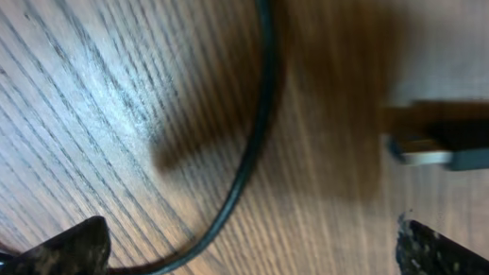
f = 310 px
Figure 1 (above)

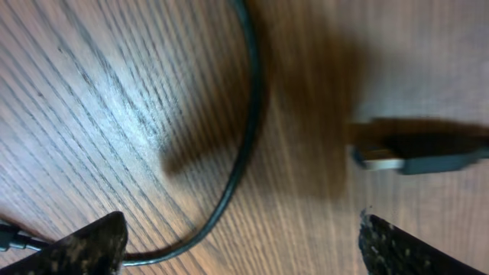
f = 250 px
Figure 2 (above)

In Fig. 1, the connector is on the right.
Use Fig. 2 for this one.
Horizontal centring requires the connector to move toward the left.
